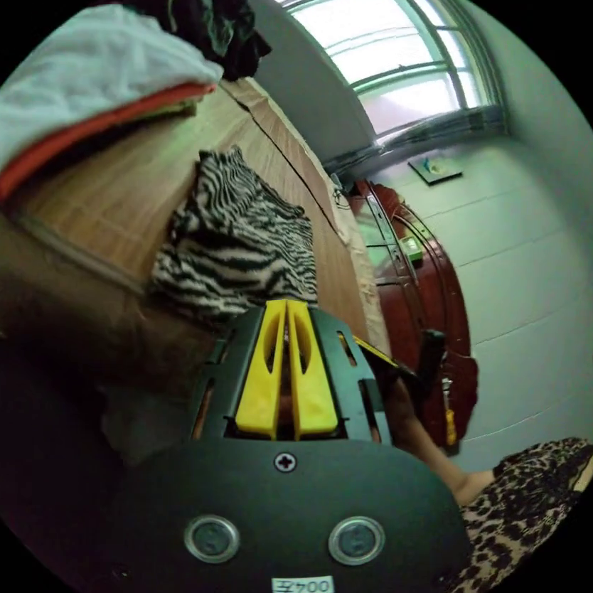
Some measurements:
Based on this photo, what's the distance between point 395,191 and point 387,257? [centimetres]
approx. 128.5 centimetres
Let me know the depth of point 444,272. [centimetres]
approx. 160.7 centimetres
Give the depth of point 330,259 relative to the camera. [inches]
approx. 39.1 inches
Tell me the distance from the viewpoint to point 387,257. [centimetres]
approx. 177.1 centimetres
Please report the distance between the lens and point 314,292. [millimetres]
approx. 530 millimetres
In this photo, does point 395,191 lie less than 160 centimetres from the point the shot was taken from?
nope
